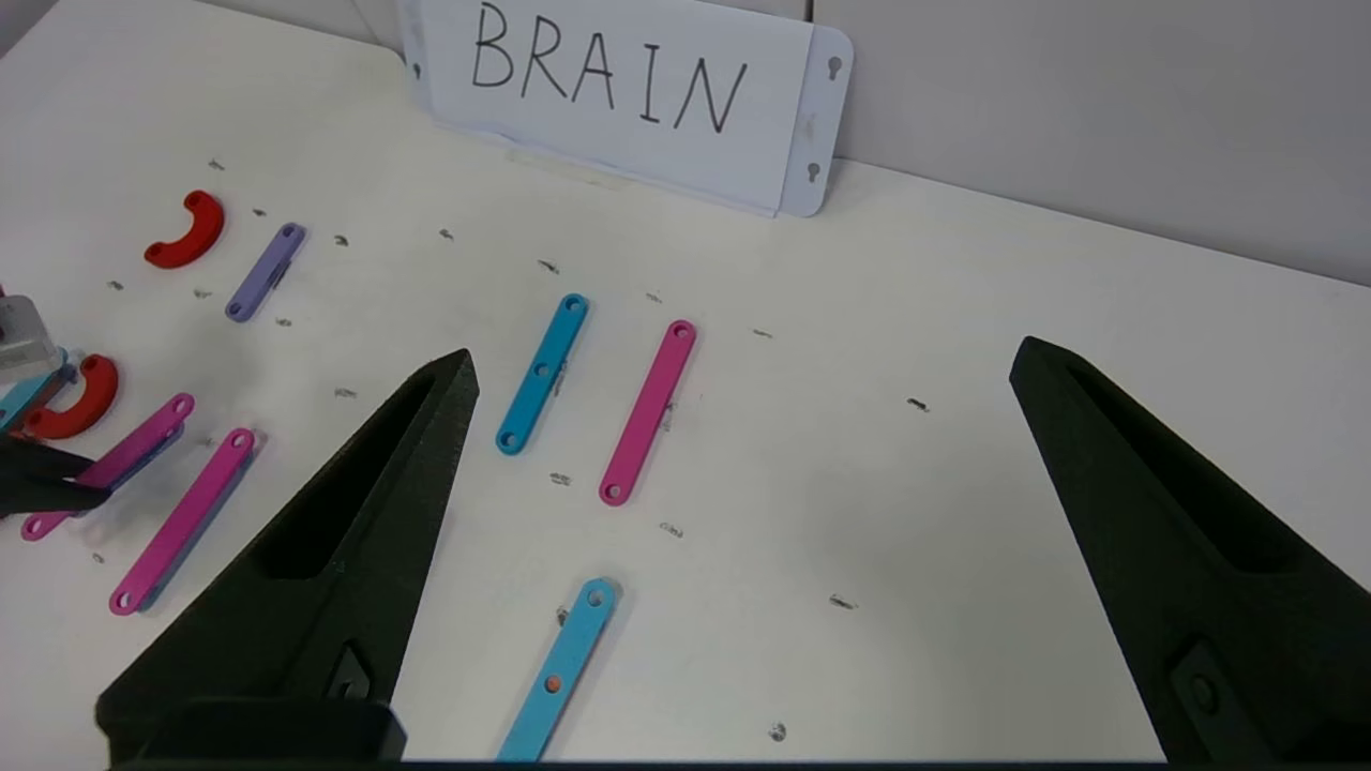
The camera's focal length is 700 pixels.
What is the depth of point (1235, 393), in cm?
40.1
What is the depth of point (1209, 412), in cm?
39.9
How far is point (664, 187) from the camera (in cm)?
51.2
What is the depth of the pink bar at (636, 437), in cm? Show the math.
Actual size ≈ 12.9 cm
Edges: (608, 504), (687, 321)
Size in the image = sqrt((687 - 608)^2 + (504 - 321)^2) = 199 px
Depth = focal length * actual size / size in the image = 700 * 12.9 / 199 = 45.4 cm
